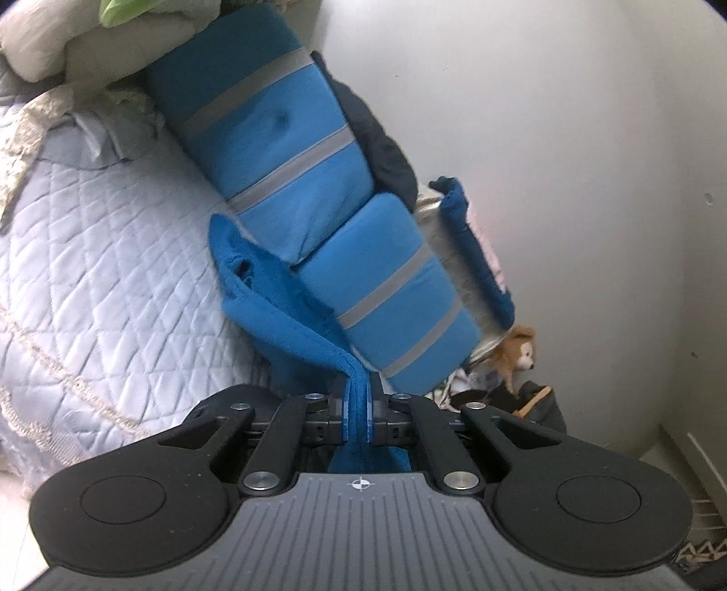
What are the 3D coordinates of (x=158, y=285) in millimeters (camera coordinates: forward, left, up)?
(341, 234, 21)

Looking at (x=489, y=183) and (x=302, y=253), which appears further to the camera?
(x=489, y=183)

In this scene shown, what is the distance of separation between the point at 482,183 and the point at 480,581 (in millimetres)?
1240

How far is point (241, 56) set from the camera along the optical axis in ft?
1.616

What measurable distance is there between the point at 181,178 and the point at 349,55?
688 millimetres

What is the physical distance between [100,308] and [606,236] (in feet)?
5.774

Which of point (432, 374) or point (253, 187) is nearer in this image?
point (253, 187)

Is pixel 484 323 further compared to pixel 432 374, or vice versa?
pixel 484 323

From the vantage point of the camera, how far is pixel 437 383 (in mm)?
1028

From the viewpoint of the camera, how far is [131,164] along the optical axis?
1.262 feet

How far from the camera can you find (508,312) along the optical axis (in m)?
1.079

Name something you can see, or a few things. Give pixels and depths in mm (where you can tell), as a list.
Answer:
- deep-blue fleece garment (282,309)
- pale quilted bed cover (113,254): 288 mm

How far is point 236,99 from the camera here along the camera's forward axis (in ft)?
1.741

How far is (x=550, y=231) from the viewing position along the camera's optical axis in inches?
48.34

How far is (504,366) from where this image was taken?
4.239 feet

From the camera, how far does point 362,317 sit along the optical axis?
0.851m

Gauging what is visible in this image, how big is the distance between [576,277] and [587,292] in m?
0.140

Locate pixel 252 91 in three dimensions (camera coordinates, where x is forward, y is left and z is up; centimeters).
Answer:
(53.8, 21.0, 41.2)
